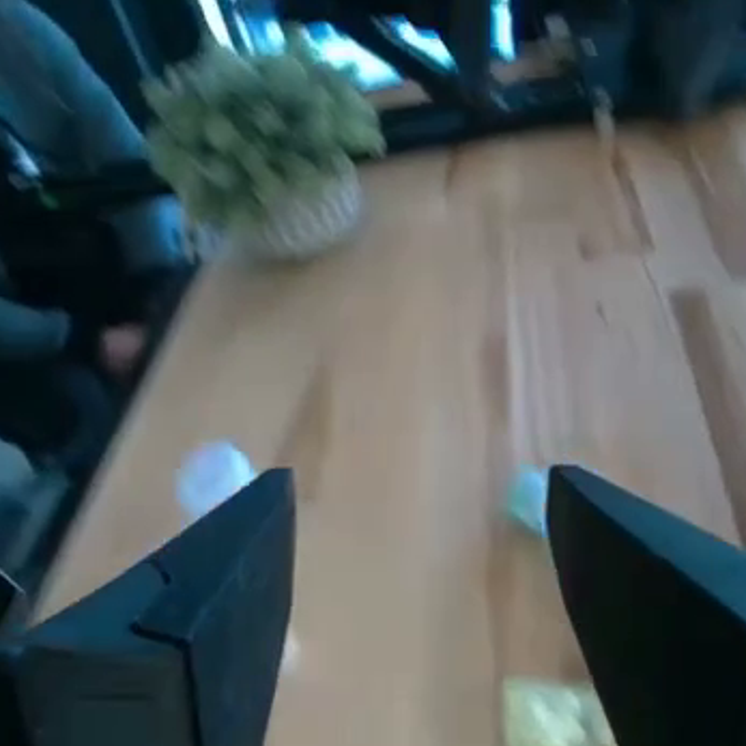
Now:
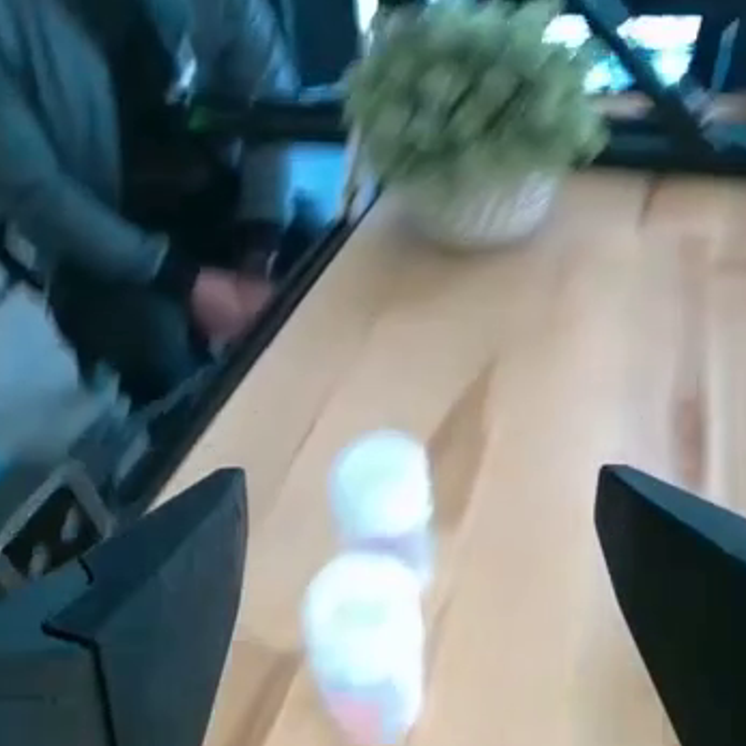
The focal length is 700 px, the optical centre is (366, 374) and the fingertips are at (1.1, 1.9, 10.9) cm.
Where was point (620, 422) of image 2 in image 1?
[438, 376]
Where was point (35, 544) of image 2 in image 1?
out of view
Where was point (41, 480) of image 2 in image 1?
out of view
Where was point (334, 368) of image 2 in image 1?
[203, 394]
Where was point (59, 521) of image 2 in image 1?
out of view
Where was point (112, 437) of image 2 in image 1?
[15, 508]
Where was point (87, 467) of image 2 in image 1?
out of view
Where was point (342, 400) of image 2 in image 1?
[212, 421]
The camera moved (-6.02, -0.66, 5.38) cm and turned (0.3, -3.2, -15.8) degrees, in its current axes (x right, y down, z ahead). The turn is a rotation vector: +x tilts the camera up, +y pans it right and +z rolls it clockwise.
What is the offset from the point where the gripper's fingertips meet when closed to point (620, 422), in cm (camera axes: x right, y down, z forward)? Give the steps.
In image 1: (438, 376)
Lens distortion: small
With the camera's turn undone = (438, 376) rotated by (-0.3, 3.2, 15.8) degrees = (473, 405)
Disparity in x = 473 − 620 = -147 px
Pixels from centre = 473 − 366 = 107 px
Depth = (focal length × move right − pixels from centre × move ahead) / disparity = (700 × (-6.02) − 107 × 5.38) / (-147) = (-4214 − 575.66) / (-147) = -4789.66 / (-147) = 32.6 cm
Right of the camera = (x − centre x) × depth / focal length = (620 − 366) × 32.6 / 700 = 11.8 cm
Down from the camera = (y − centre y) × depth / focal length = (422 − 374) × 32.6 / 700 = 2.2 cm
Offset = (right, down, depth) − fingertips = (11.8, 2.2, 32.6) − (1.1, 1.9, 10.9) = (10.7, 0.3, 21.7) cm
Would the fingertips close on that exact spot? no
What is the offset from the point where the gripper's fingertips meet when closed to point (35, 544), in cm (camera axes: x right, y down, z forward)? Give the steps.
In image 1: out of view, so can't triangulate
Depth ≈ 24.8 cm
Right of the camera ≈ -11.9 cm
Down from the camera ≈ 6.1 cm
Offset = (right, down, depth) − fingertips = (-11.9, 6.1, 24.8) − (1.1, 1.9, 10.9) = (-13.0, 4.2, 13.9) cm
Would the fingertips close on that exact spot? no
